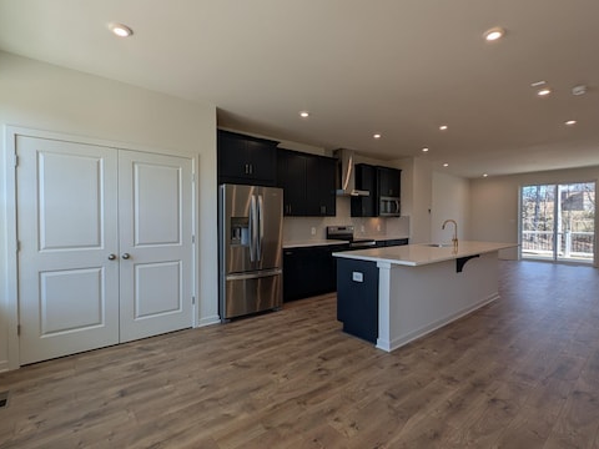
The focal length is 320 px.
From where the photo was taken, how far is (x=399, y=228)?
285 inches

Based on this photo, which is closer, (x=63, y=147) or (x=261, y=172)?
(x=63, y=147)

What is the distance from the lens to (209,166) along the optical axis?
12.5 ft

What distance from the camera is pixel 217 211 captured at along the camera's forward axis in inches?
155

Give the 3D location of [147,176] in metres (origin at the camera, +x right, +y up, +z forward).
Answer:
(-1.58, 0.50, 3.39)

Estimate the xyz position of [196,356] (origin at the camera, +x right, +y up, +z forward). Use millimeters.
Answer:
(-954, -1225, 3007)

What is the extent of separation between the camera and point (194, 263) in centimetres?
374

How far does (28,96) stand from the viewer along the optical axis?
2791mm

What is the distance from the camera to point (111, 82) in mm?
3158

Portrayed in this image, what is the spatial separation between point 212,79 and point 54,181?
1.69 meters

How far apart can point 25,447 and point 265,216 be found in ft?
9.75

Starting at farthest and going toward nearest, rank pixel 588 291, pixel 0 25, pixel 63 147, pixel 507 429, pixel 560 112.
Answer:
pixel 588 291 → pixel 560 112 → pixel 63 147 → pixel 0 25 → pixel 507 429

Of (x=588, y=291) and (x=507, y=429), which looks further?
(x=588, y=291)

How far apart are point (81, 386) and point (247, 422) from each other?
142cm

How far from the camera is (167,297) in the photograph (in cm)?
357

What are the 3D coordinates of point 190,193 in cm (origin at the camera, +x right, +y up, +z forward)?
(-124, 35, 368)

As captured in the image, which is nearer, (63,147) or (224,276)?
(63,147)

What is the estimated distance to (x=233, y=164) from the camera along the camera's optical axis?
13.8 feet

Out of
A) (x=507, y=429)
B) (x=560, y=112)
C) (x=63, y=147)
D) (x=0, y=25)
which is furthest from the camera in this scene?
(x=560, y=112)

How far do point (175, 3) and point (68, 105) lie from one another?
1.63 metres

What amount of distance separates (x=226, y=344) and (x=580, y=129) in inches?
220

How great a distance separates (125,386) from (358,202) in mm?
5000

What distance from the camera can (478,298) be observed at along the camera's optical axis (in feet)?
14.7
